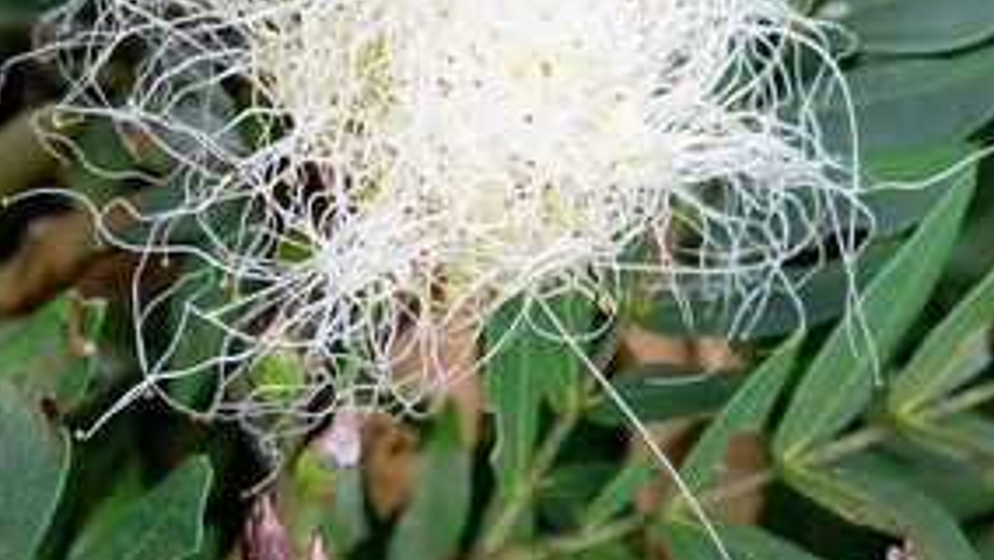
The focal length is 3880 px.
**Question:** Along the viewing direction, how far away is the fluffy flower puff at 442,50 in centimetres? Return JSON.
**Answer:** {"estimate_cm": 32.2}

